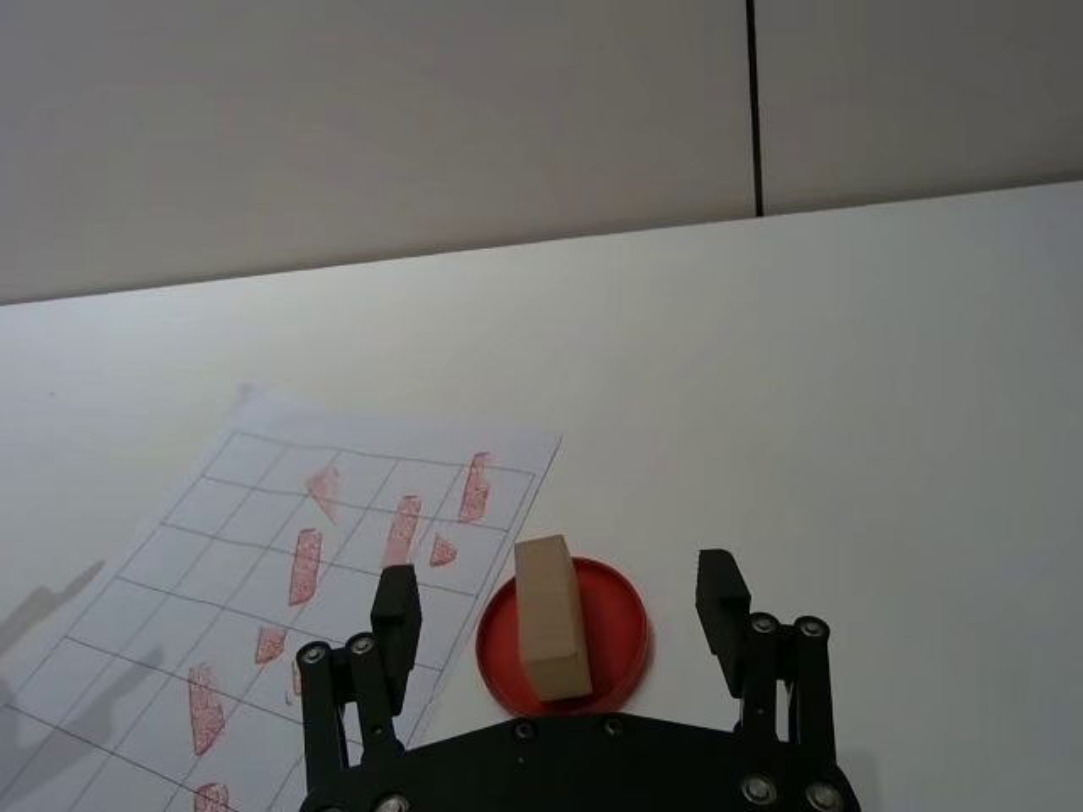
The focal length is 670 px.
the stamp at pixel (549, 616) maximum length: 0.053 m
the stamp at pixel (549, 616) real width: 0.020 m
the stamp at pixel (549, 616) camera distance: 0.212 m
